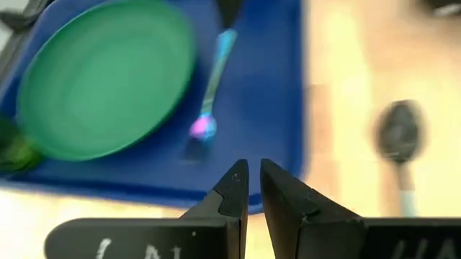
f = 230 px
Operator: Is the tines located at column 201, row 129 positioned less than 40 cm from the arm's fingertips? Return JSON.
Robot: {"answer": true}
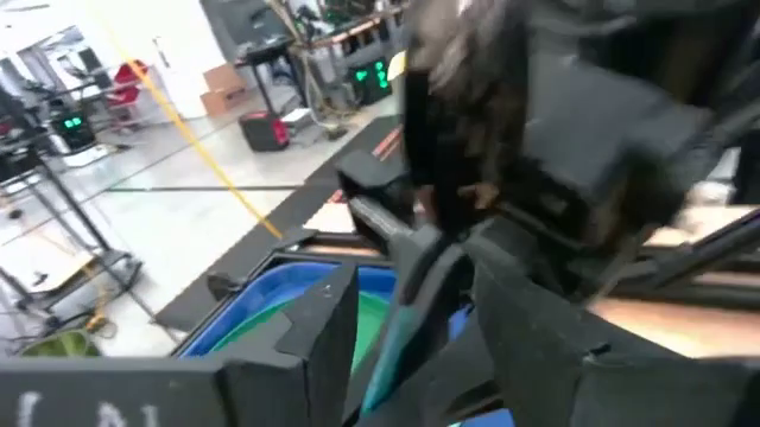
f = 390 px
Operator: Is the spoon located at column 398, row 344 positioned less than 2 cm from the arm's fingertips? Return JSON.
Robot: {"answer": false}
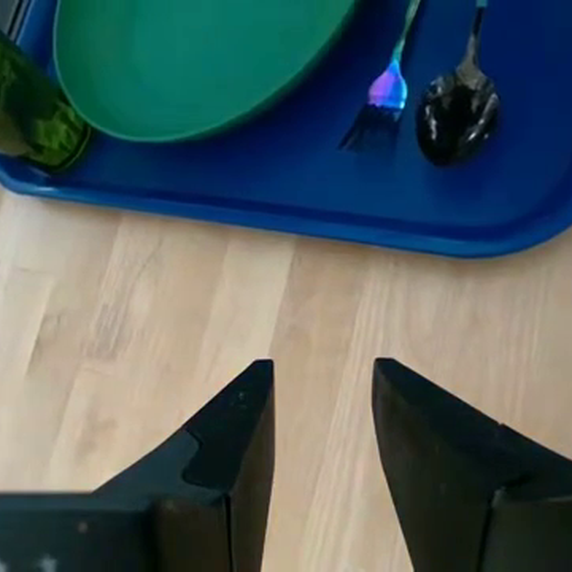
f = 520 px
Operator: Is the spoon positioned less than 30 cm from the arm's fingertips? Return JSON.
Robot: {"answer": true}
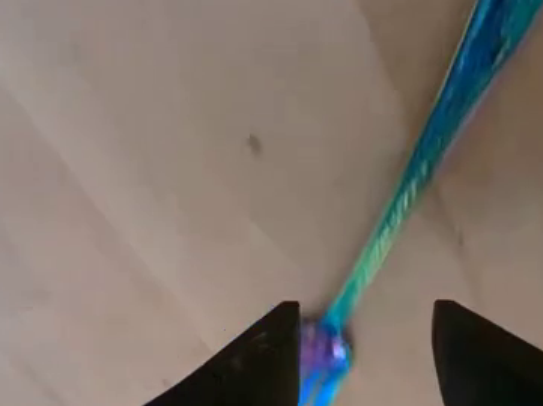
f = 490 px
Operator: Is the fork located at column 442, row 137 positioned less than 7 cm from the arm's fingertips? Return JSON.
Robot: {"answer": true}
